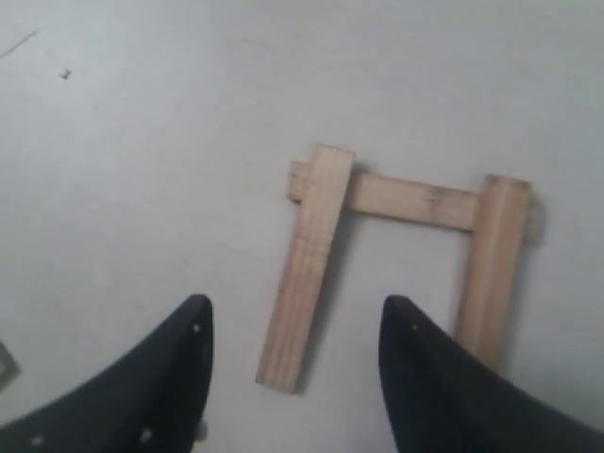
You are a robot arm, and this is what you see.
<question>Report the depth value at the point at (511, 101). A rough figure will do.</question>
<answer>approx. 9 inches</answer>
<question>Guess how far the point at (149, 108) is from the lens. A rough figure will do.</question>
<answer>approx. 9 inches</answer>
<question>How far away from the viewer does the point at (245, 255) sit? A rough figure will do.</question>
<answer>approx. 8 inches</answer>
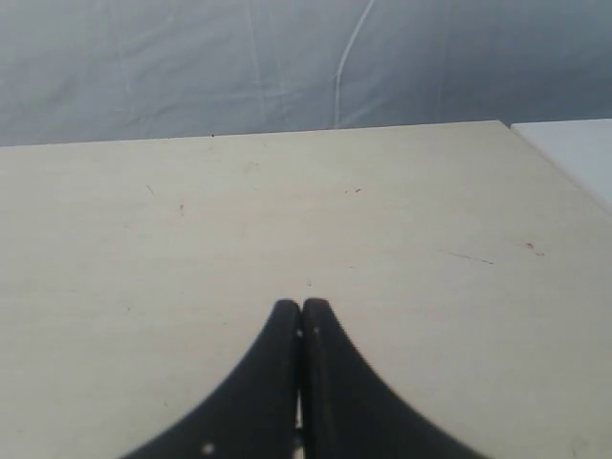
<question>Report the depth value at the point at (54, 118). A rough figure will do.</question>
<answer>approx. 32 inches</answer>
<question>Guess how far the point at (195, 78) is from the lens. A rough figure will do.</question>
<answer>approx. 32 inches</answer>
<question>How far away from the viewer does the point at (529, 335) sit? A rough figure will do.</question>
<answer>approx. 14 inches</answer>
